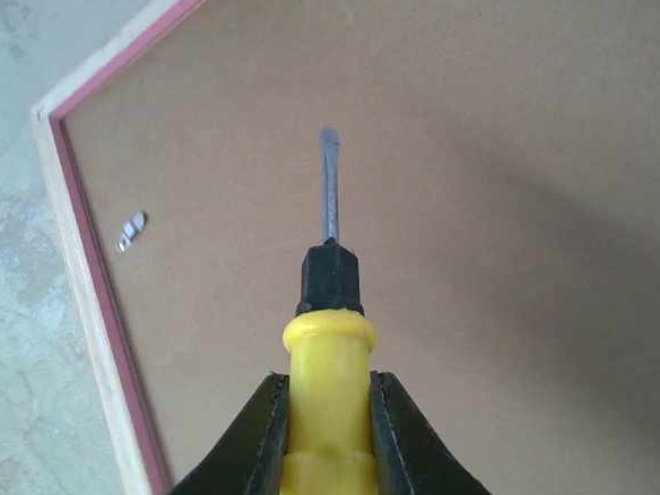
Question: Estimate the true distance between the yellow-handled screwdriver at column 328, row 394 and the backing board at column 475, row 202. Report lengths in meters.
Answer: 0.112 meters

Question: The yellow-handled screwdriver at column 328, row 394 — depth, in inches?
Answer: 3.1 inches

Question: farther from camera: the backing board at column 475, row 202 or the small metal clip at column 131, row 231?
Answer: the small metal clip

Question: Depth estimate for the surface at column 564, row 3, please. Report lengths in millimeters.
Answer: 174 millimeters

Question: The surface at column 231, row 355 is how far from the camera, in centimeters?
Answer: 19.3 centimeters

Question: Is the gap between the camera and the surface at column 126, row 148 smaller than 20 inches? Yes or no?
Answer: yes

